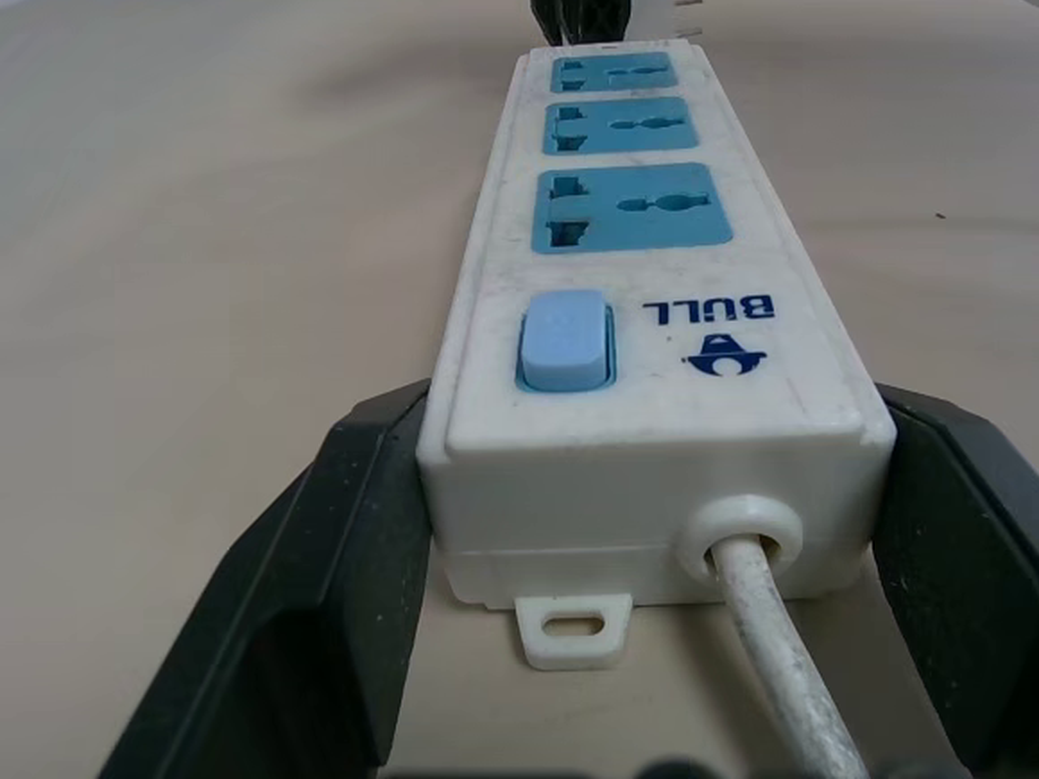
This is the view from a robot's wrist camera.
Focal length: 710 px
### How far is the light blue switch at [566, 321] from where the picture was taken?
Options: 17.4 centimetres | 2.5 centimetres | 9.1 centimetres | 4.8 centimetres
9.1 centimetres

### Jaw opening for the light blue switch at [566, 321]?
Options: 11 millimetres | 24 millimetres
11 millimetres

